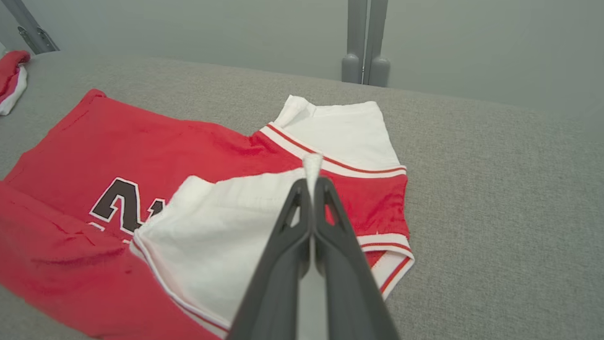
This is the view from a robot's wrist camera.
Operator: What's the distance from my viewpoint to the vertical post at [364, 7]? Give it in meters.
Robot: 0.591
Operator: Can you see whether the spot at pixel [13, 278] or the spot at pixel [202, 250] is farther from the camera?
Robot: spot at pixel [13, 278]
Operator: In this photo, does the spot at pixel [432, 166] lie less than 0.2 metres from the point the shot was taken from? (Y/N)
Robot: N
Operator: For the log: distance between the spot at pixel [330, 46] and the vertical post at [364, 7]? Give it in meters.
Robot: 0.115
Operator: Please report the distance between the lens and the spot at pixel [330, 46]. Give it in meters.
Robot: 0.680
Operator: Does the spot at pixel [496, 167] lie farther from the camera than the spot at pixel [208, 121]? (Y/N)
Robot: N
